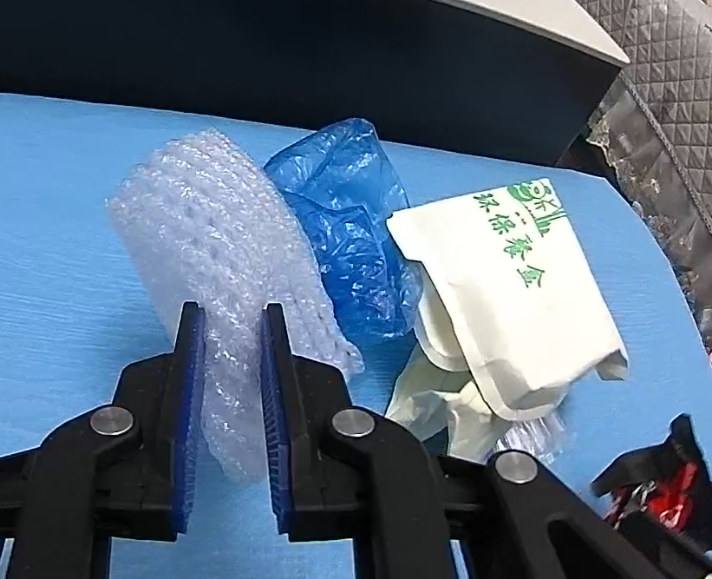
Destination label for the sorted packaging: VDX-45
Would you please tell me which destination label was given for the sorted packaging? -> The destination label is VDX-45.
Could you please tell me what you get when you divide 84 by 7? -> Dividing 84 by 7 gives 12.
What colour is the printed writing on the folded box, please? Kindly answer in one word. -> Green
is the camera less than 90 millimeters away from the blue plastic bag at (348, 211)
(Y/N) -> N
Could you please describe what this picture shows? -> A black two-fingered gripper reaches over a blue surface holding bubble wrap, a crumpled blue plastic bag and a white takeaway-style box with green printing, with some other packaging nearby.
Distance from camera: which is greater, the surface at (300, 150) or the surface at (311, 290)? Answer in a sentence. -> The farther one is the surface at (300, 150).
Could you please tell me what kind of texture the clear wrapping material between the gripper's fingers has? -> It has a bumpy texture made of rows of small air bubbles.
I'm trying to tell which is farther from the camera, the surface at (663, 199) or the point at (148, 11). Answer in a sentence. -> The surface at (663, 199), it's more distant.
